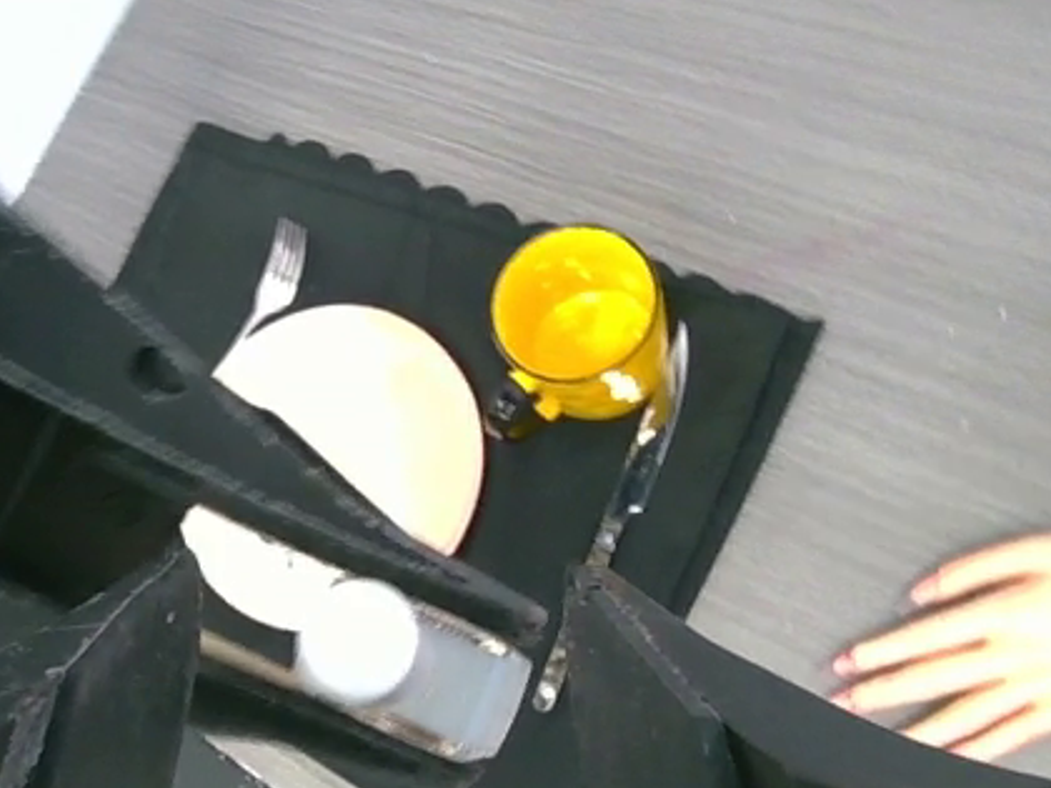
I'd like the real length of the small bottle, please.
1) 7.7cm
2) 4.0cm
2)
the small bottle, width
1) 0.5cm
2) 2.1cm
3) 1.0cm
2)
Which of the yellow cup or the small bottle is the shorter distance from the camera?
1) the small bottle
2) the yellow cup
1)
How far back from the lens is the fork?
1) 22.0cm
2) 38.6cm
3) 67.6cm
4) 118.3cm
3)
